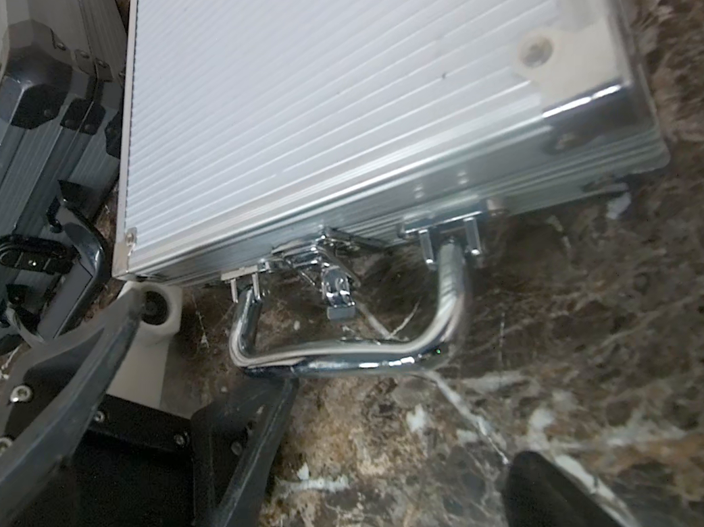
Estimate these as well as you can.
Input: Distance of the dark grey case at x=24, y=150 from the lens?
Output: about 12.5 in
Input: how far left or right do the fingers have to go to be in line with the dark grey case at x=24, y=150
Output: 7.4 in left
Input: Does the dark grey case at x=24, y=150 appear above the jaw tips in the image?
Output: yes
